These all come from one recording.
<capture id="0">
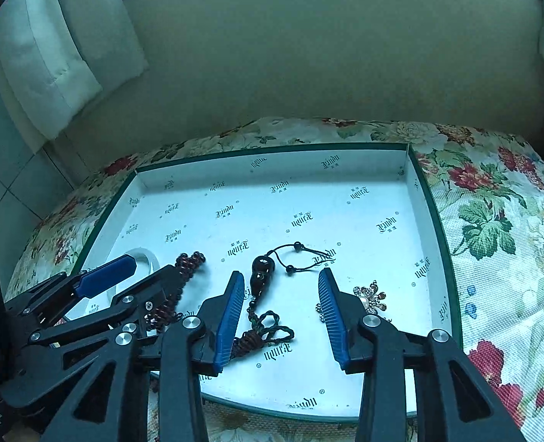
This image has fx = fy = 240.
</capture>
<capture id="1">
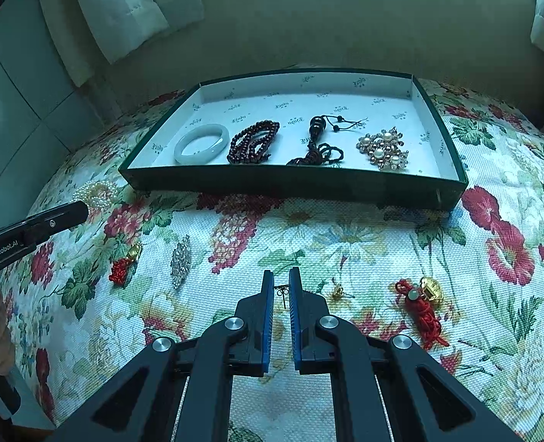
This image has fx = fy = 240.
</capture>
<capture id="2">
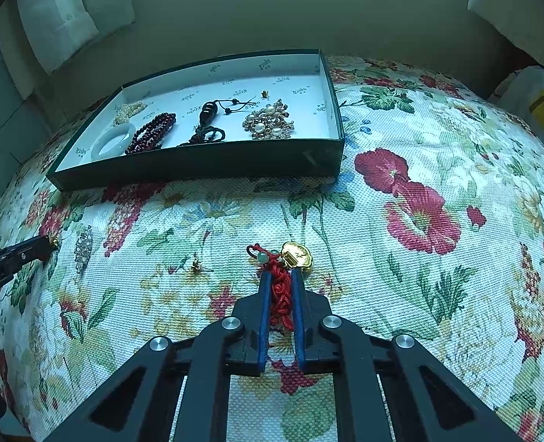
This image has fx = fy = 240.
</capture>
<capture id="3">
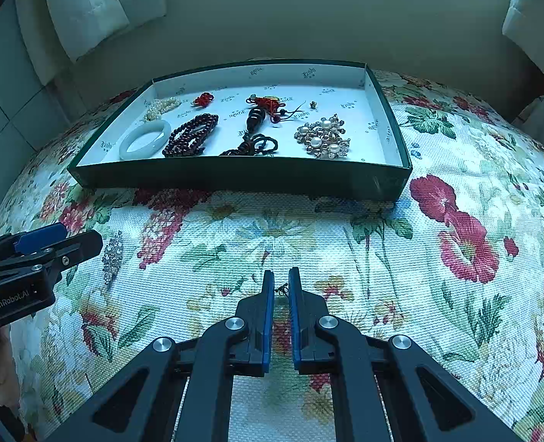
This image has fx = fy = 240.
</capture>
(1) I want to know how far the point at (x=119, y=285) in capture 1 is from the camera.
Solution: 0.176 m
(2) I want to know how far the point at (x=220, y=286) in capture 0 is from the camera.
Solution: 0.178 m
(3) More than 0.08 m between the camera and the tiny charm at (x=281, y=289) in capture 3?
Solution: Yes
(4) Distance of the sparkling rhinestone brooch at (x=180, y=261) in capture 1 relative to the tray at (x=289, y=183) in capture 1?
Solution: 0.102 m
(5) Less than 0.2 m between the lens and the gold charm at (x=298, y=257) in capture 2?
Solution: Yes
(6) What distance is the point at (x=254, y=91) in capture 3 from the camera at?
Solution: 0.277 m
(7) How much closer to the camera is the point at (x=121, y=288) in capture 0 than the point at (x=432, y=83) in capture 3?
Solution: 0.134 m
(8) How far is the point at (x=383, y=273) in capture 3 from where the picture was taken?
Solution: 0.130 m
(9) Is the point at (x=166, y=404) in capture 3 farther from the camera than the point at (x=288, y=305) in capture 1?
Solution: No
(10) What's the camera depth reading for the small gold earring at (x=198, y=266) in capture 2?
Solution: 0.140 m
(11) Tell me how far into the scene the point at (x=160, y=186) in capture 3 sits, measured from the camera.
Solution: 0.189 m
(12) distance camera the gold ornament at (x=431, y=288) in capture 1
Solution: 0.118 m
